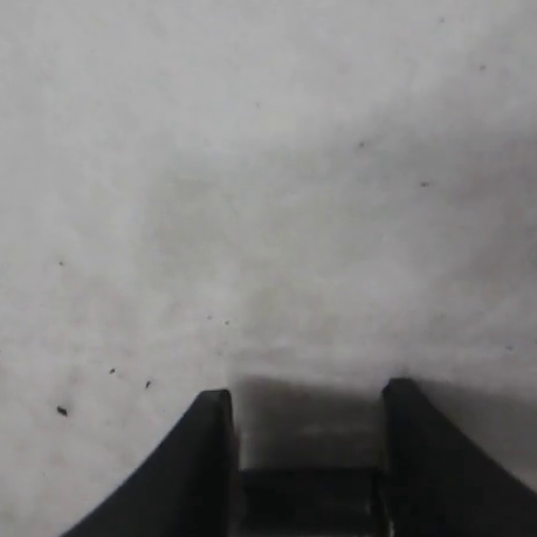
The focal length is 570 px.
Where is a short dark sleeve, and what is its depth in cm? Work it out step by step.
Position in the image: (308, 509)
Edges: (243, 514), (386, 514)
Size in the image = 386 - 243 = 143 px
Actual size: about 2.8 cm
Depth = focal length * actual size / size in the image = 570 * 2.8 / 143 = 11.2 cm
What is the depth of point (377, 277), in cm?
10.6
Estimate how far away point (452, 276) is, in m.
0.10
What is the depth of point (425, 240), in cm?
10.2
